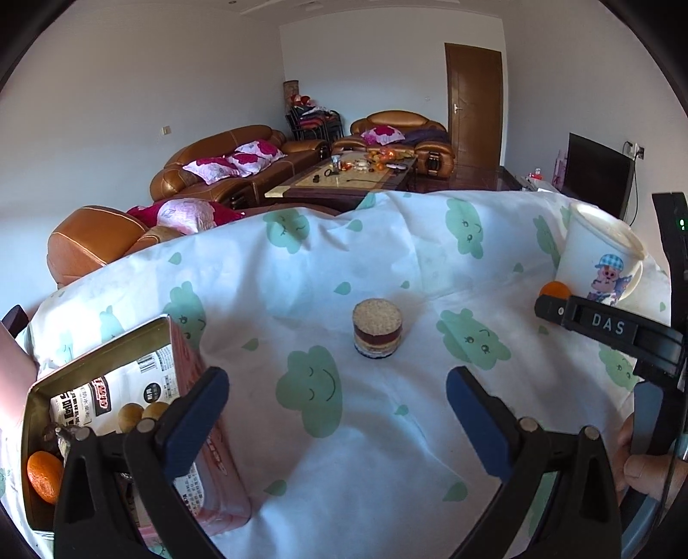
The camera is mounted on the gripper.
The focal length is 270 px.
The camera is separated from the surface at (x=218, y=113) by 93.5 in.
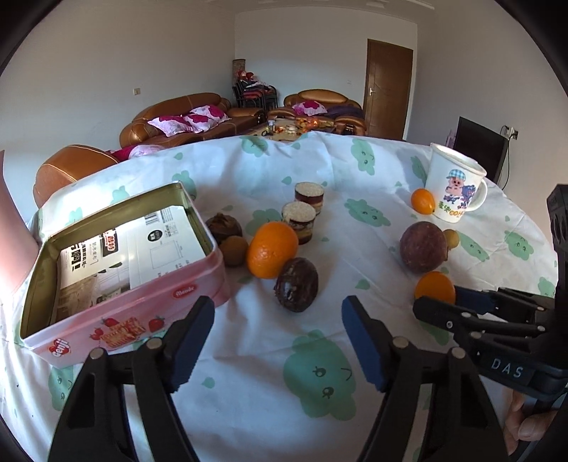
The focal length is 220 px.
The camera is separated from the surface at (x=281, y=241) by 6.6 in.
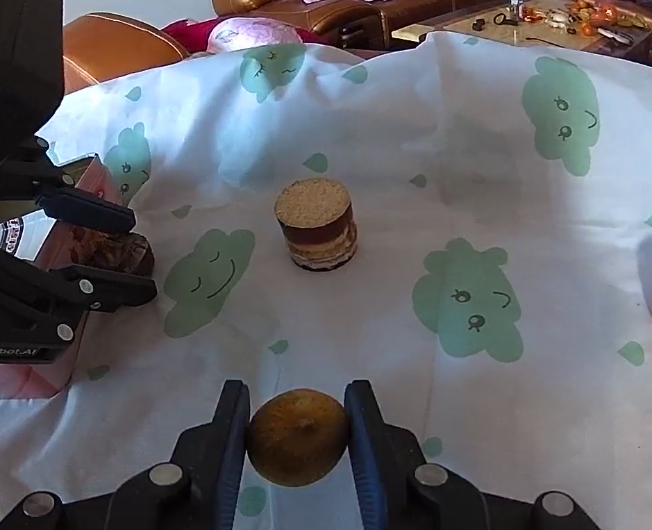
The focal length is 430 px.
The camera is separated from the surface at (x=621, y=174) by 7.1 in.
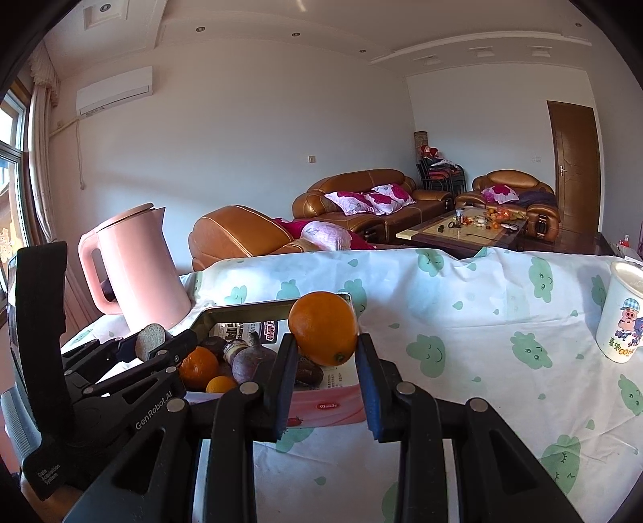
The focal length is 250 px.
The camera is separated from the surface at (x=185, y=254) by 84.0 in.
